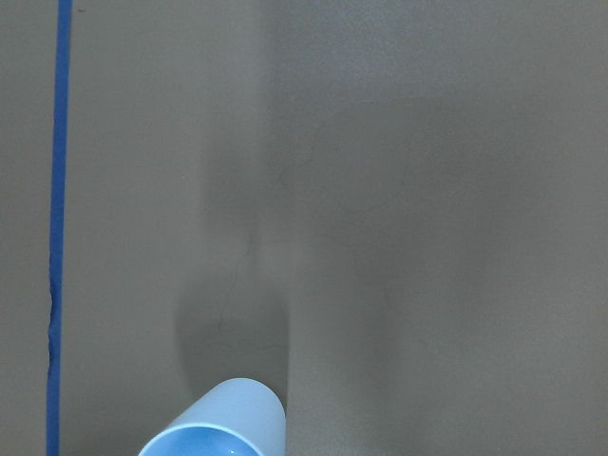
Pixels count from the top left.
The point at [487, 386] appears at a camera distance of 28.0 cm.
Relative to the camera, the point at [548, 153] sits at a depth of 26.8 cm.
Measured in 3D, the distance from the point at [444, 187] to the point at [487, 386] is 13.0 cm.
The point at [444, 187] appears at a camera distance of 27.6 cm.
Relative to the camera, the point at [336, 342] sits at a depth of 28.9 cm.
